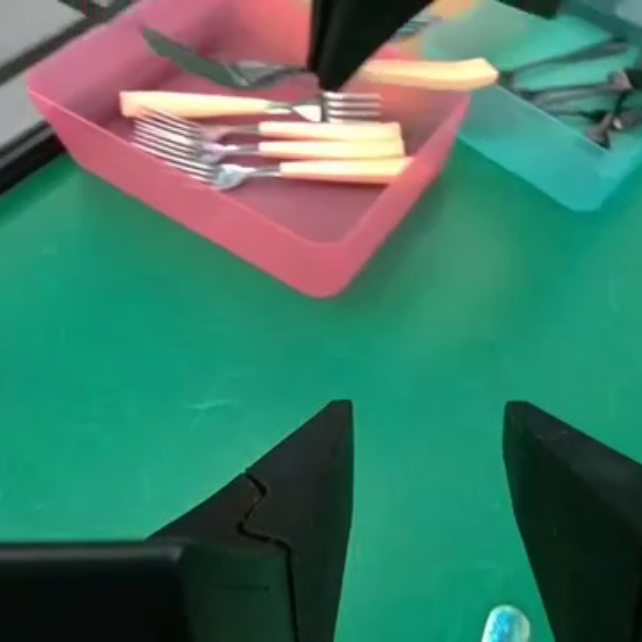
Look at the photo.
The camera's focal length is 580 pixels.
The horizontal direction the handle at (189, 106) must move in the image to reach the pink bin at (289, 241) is right.
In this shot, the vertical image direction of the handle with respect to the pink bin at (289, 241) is up.
